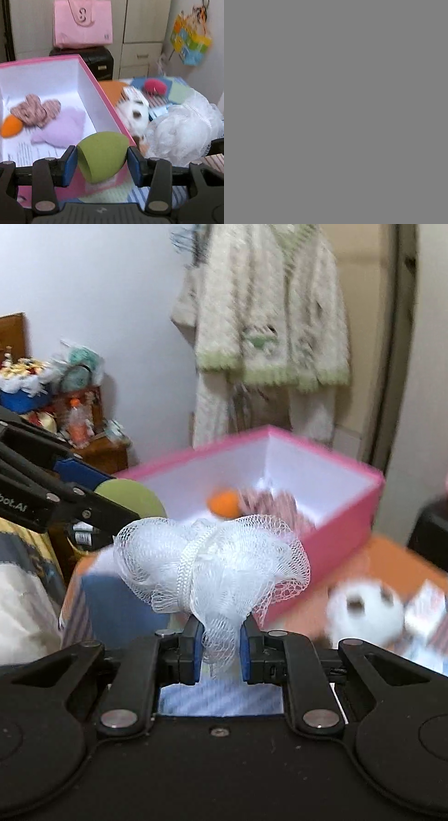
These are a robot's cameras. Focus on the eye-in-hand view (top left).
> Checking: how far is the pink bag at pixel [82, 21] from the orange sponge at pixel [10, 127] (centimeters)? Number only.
78.5
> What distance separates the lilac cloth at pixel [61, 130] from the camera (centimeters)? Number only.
34.7
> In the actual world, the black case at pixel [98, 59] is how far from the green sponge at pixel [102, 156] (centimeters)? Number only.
91.5
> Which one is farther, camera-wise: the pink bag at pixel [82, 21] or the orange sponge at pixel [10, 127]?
pink bag
